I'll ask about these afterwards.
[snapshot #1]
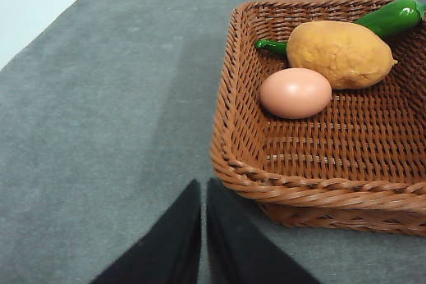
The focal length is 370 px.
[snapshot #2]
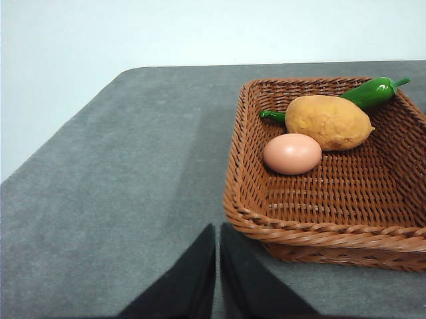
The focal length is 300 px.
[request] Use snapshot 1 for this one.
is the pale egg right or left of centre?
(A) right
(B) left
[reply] (A) right
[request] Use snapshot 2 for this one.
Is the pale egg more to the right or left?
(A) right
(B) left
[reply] (A) right
